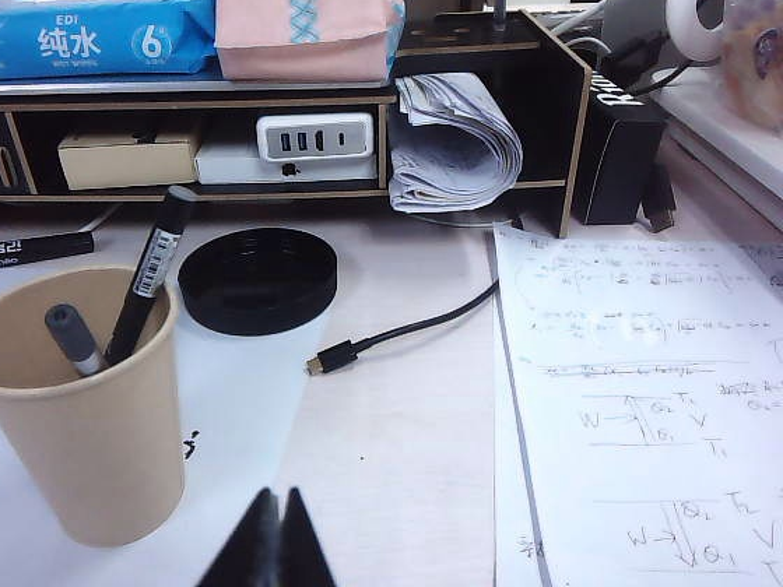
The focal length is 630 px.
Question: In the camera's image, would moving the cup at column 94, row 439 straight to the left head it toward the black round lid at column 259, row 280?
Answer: no

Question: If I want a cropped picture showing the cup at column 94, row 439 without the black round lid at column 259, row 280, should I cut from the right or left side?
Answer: right

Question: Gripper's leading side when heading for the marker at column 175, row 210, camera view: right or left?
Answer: left

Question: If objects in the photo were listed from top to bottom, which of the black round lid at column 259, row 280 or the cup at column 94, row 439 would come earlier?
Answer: the black round lid

